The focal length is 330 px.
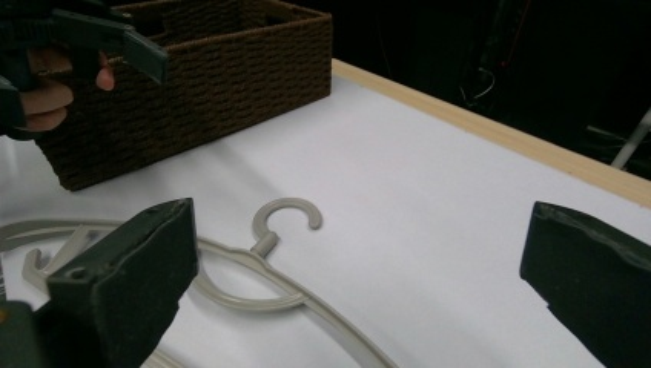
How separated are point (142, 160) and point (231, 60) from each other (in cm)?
15.9

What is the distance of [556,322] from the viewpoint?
24.6cm

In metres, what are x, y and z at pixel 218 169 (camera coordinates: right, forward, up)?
(-0.127, 0.399, 0.017)

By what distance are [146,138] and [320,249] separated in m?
0.244

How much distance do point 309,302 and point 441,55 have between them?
1.381 metres

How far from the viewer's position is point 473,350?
23.1cm

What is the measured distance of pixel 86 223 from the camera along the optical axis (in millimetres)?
321

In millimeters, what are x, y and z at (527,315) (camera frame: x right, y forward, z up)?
(154, 251, -100)

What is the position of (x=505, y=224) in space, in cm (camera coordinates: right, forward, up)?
(17.6, 32.3, -4.0)

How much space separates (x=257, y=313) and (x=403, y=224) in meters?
0.157

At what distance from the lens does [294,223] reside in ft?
1.081

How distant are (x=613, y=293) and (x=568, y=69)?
152.4 cm

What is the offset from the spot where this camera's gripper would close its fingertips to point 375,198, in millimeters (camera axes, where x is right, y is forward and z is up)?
(45, 243, -9)

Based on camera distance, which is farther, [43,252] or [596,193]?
[596,193]

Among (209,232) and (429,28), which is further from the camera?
(429,28)

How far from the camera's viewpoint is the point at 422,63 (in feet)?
4.774

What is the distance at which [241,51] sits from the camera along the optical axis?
40.7 centimetres

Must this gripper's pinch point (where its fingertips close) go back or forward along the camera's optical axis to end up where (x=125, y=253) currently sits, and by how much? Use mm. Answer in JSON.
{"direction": "back", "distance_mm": 50}

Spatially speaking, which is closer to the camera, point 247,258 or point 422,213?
point 247,258

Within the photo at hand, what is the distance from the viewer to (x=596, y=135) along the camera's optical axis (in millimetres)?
1694

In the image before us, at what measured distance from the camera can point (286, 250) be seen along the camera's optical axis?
30.2 centimetres

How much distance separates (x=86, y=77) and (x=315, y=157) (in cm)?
23.9

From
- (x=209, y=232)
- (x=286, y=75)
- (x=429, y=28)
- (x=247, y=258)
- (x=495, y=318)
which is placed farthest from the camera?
(x=429, y=28)

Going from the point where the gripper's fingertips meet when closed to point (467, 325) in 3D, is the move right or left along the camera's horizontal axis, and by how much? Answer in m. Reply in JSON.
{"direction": "right", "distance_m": 0.097}

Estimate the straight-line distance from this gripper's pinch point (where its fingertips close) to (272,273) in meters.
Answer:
0.181

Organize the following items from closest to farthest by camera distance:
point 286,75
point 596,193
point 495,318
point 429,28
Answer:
point 495,318 → point 596,193 → point 286,75 → point 429,28

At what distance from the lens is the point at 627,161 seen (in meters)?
1.539
